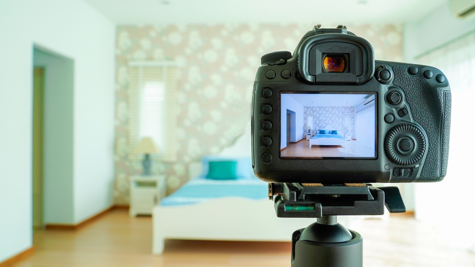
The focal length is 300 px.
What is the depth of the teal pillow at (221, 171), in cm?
347.5
